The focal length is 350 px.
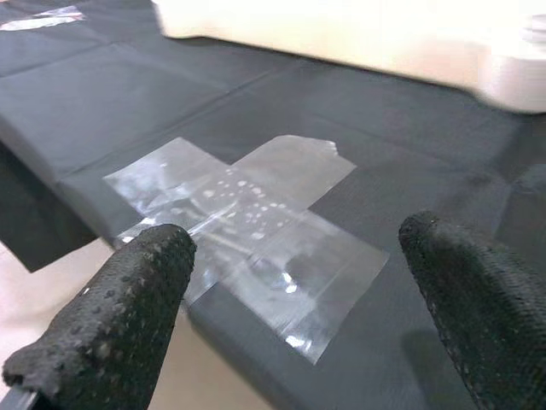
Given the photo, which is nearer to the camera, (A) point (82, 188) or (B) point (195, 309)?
(B) point (195, 309)

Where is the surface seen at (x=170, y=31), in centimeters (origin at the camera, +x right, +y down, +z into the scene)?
(-11.1, -18.7, 35.5)

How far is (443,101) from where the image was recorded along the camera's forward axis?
24.3 cm

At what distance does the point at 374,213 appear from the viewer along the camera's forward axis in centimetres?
17.1

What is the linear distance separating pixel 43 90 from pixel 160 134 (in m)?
0.140

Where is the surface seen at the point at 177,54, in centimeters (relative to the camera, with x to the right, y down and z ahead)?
(-9.6, -15.1, 33.0)

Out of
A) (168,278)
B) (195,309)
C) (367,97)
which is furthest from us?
(367,97)

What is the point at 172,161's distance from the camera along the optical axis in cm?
21.1

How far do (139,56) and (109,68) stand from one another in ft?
0.106

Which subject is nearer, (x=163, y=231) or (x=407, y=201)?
(x=163, y=231)

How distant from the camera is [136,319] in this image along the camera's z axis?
0.214 ft

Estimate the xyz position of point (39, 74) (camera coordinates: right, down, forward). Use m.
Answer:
(-0.216, -0.123, 0.308)

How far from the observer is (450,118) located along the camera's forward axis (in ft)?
0.746

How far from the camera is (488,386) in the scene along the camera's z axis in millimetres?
66

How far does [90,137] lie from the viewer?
236 millimetres

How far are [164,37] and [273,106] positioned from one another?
0.195m

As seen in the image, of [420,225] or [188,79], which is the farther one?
[188,79]

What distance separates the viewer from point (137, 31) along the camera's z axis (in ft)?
1.238

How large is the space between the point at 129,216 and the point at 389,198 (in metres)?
0.138

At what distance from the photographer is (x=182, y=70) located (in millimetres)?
303

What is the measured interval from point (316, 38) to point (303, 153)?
0.142m

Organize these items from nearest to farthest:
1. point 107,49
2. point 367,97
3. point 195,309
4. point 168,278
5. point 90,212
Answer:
point 168,278, point 195,309, point 90,212, point 367,97, point 107,49

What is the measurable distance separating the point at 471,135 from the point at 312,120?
0.335 ft
